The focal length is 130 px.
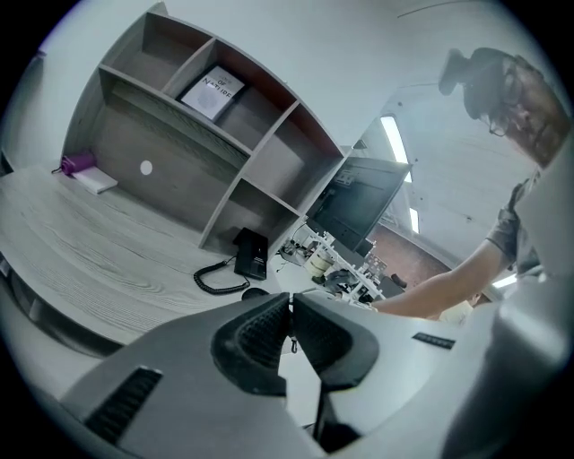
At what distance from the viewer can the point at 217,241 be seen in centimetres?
50.3

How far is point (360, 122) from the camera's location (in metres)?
0.522

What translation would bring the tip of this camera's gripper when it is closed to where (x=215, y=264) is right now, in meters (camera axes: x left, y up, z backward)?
(0.232, -0.056, -0.269)

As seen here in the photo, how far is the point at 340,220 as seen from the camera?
36.27 inches

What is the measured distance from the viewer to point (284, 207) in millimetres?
591

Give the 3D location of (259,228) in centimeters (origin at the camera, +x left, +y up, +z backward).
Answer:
(13.0, 0.5, -59.4)

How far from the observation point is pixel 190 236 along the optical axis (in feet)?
1.360

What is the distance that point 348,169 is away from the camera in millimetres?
1039

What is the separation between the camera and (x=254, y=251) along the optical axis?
1.629 ft

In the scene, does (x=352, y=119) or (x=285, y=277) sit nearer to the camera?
(x=352, y=119)

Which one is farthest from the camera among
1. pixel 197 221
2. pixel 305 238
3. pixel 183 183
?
pixel 305 238

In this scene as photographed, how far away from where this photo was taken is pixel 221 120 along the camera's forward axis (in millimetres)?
346

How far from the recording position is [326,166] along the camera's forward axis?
50.3 centimetres

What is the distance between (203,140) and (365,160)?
1116 millimetres

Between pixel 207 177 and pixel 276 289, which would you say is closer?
pixel 207 177

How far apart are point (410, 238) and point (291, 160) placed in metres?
5.178

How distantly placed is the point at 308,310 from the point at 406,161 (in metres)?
2.309

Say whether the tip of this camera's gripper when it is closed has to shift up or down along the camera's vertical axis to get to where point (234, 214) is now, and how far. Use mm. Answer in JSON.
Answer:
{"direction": "up", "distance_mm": 113}

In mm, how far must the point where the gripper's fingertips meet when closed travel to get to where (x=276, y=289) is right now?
418

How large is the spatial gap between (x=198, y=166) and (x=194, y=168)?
1.7 centimetres

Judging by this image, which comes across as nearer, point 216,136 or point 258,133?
point 216,136

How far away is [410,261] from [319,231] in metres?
3.476

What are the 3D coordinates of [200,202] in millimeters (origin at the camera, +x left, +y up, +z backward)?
(327, 101, -445)

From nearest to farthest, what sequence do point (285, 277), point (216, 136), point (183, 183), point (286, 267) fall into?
1. point (216, 136)
2. point (183, 183)
3. point (285, 277)
4. point (286, 267)

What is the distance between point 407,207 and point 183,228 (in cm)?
431.1

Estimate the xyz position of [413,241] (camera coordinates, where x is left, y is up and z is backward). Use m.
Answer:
(-4.190, -0.412, -3.572)

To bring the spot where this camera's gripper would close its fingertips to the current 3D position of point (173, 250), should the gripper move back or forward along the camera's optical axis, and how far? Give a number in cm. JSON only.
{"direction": "forward", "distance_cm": 20.4}
